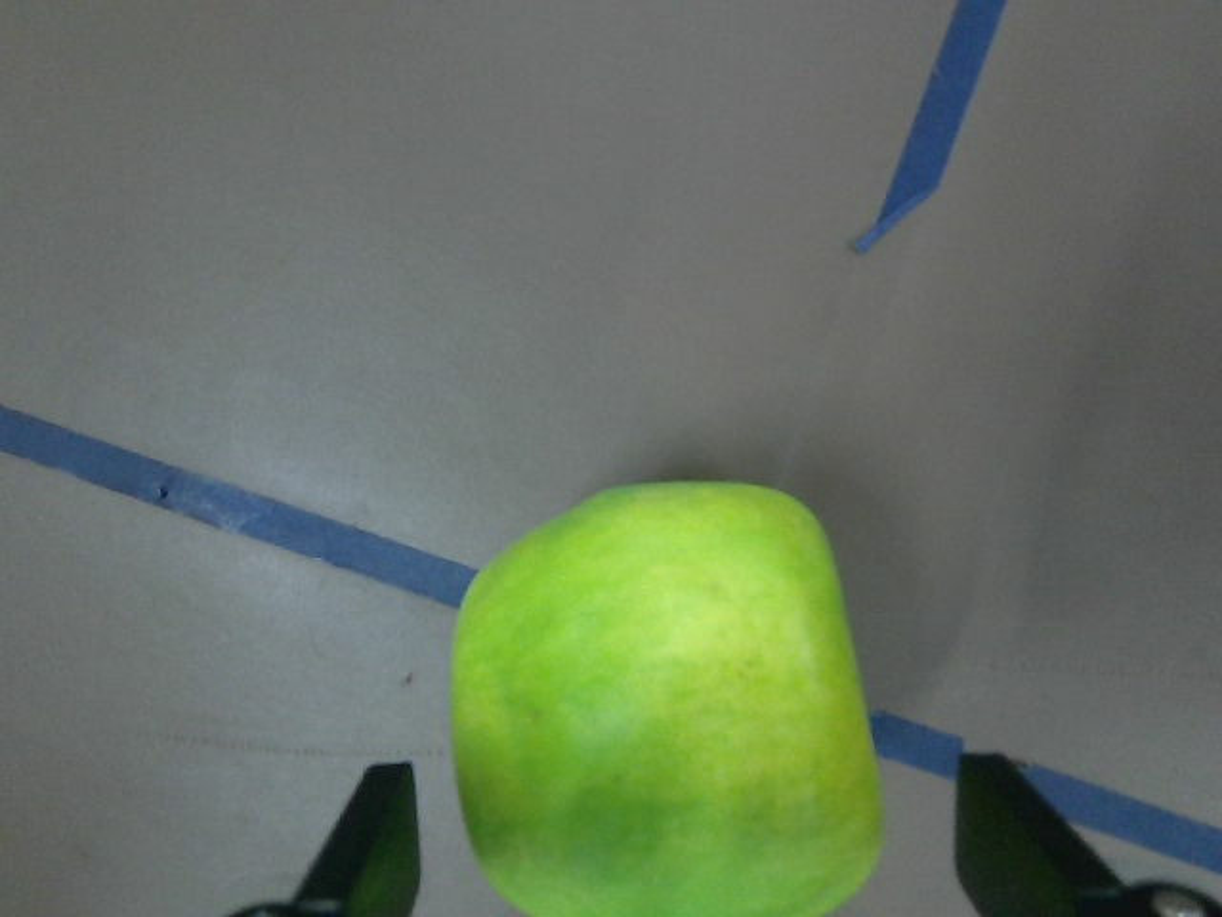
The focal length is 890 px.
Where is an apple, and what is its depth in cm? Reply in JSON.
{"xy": [663, 749], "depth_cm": 12.6}
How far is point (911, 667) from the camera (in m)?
0.20
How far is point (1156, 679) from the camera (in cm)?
19.7
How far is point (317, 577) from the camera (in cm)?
20.3
